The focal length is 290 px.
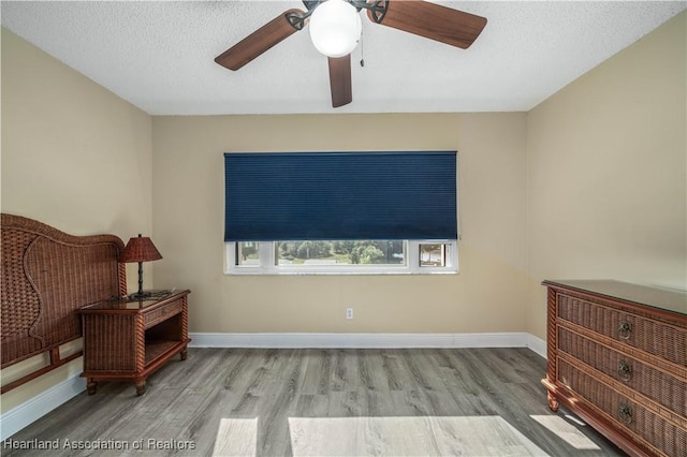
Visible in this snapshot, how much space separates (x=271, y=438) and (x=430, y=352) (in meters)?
1.78

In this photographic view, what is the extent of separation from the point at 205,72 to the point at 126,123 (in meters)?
1.15

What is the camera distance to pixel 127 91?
2.58 metres

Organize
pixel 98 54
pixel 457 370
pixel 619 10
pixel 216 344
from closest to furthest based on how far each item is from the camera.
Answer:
pixel 619 10, pixel 98 54, pixel 457 370, pixel 216 344

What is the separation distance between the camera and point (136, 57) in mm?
2062

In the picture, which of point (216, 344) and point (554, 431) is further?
point (216, 344)

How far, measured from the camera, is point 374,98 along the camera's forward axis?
271 centimetres

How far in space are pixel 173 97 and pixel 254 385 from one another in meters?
2.68

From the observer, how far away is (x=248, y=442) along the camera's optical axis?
1.74m

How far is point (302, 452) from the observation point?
166 centimetres

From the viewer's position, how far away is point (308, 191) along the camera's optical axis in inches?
119

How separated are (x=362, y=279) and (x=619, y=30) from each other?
8.84 feet

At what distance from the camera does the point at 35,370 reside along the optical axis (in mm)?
1941

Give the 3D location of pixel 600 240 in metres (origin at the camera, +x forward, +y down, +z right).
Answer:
(2.23, 0.10, 2.00)

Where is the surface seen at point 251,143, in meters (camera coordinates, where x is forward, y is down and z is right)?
(3.10, -0.92, -0.99)

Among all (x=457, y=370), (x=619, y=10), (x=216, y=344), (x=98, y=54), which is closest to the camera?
(x=619, y=10)

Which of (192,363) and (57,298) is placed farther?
(192,363)

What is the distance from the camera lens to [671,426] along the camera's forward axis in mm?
1330

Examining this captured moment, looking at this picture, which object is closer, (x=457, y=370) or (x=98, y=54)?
(x=98, y=54)

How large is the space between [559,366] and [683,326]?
2.77 feet

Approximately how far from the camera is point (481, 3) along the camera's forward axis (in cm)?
157

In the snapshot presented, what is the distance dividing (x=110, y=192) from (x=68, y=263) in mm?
734

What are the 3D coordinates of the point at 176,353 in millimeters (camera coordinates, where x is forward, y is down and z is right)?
(2646, 1153, -1539)
